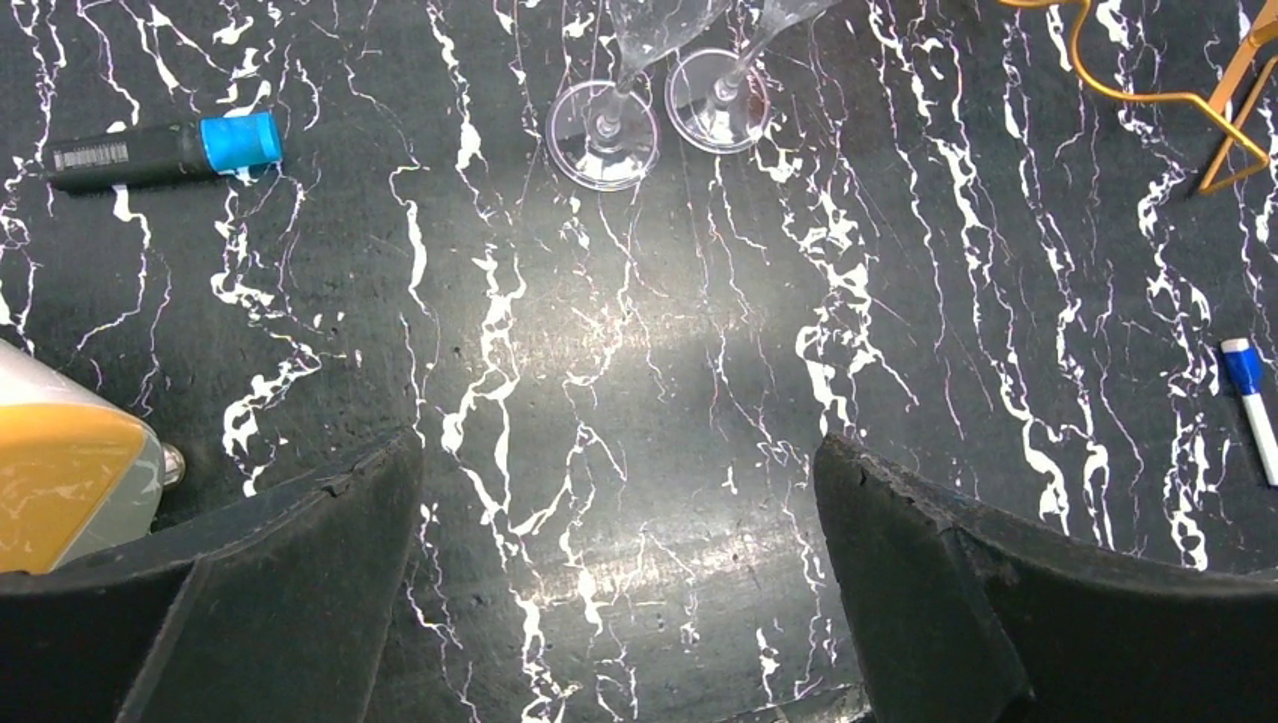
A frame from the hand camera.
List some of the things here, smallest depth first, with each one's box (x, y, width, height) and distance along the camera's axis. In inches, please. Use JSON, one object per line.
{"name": "black and blue marker", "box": [44, 111, 238, 82], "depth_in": 12.8}
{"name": "clear wine glass", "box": [547, 0, 184, 191], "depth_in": 15.2}
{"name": "clear wine glass", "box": [666, 0, 173, 154], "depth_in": 15.9}
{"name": "white and blue marker", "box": [1221, 339, 57, 148], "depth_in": 17.9}

